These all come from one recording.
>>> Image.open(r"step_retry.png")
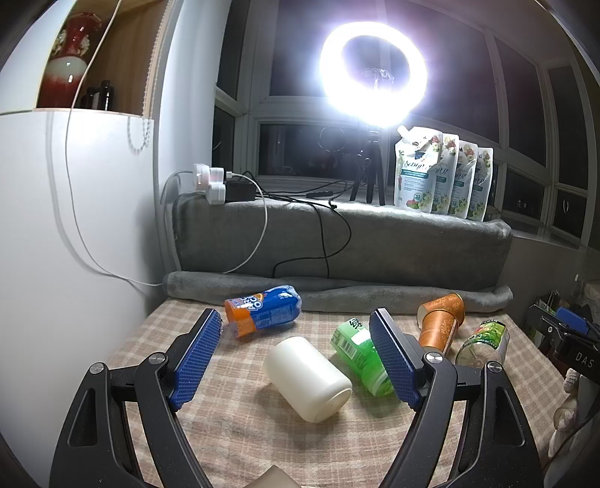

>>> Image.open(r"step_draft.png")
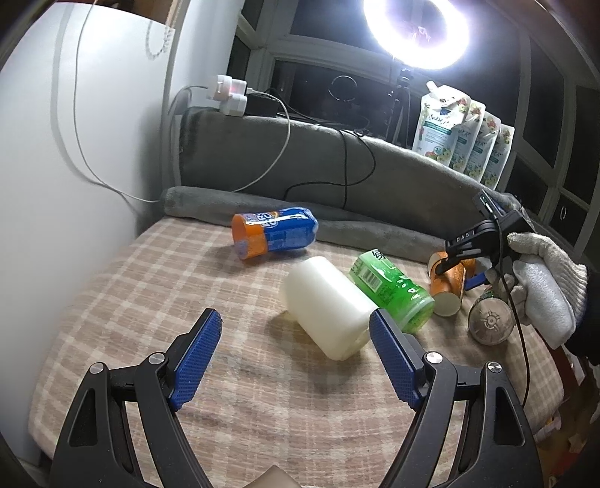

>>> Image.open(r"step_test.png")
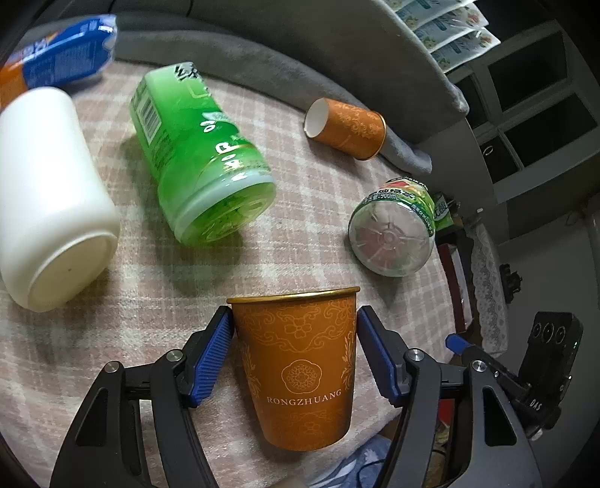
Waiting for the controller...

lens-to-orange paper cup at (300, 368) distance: 0.091 m
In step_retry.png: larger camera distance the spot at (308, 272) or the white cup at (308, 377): the spot at (308, 272)
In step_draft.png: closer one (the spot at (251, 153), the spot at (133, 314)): the spot at (133, 314)
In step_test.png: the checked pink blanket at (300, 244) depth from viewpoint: 0.196 m
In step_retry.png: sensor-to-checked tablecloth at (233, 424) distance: 0.209 m
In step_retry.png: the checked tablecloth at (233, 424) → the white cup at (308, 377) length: 0.112 m
